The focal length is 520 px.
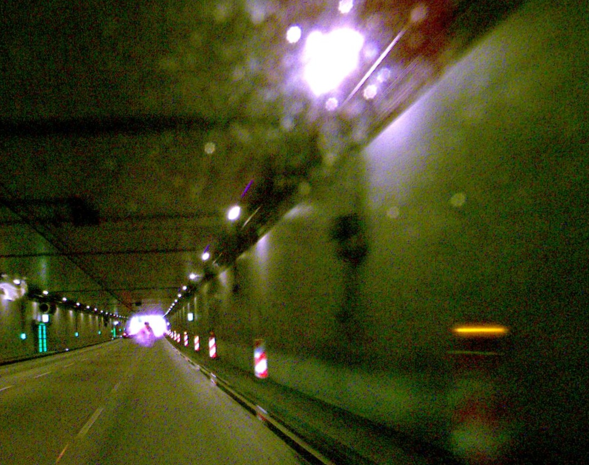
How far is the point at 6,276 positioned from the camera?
90.5ft

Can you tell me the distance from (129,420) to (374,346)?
422cm

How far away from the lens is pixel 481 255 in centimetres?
583

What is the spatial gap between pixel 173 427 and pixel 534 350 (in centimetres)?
518

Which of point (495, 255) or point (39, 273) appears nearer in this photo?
point (495, 255)

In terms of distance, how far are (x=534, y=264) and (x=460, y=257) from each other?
1.06m

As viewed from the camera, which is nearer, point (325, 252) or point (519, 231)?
point (519, 231)

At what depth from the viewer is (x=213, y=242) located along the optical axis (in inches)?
827

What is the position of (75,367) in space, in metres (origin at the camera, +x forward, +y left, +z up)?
(21.40, 9.80, -5.83)

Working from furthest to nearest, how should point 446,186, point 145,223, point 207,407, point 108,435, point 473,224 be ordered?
point 145,223
point 207,407
point 108,435
point 446,186
point 473,224

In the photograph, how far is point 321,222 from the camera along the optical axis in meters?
10.6

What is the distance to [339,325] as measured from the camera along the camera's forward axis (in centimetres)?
953

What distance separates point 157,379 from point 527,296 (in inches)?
535

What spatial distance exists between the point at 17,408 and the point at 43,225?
8029 millimetres

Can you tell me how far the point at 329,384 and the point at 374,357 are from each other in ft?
7.25

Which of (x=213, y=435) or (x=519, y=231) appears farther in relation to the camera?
(x=213, y=435)

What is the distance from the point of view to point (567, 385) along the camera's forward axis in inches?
183

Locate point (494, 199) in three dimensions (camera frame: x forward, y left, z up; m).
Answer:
(5.70, -1.75, 0.25)

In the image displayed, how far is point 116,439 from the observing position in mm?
6750

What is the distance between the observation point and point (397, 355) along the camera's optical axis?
7.31 meters

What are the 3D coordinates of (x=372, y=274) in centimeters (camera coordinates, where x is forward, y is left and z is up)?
(831, -104, -65)

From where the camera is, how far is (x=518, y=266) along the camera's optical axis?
17.4 ft

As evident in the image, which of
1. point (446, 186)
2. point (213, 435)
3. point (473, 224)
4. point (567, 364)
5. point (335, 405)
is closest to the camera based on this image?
point (567, 364)
